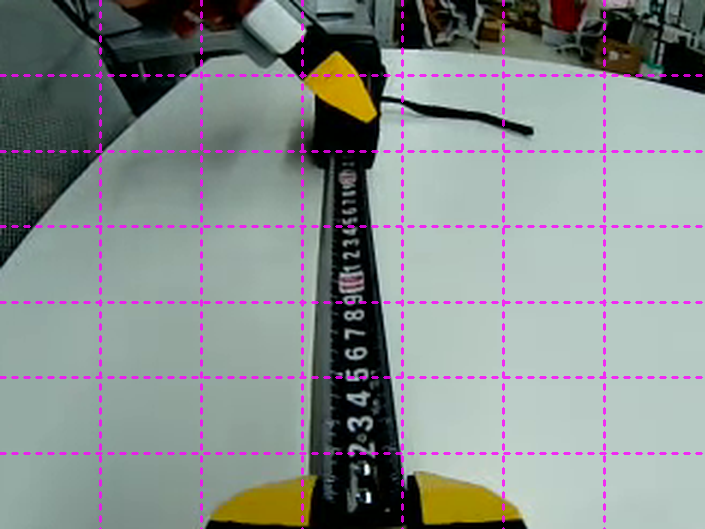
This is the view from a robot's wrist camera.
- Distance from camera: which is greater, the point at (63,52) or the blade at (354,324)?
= point at (63,52)
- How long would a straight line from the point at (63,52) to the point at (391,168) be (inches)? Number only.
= 12.6
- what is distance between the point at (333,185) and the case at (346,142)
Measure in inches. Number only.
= 1.8
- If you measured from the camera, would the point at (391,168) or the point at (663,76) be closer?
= point at (391,168)
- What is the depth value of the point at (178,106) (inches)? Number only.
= 16.8
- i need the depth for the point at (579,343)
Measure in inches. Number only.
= 6.9
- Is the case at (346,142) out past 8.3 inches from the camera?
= Yep.
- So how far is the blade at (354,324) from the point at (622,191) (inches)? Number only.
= 9.4
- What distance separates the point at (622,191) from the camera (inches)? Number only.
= 11.3
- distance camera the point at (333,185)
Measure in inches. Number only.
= 10.2
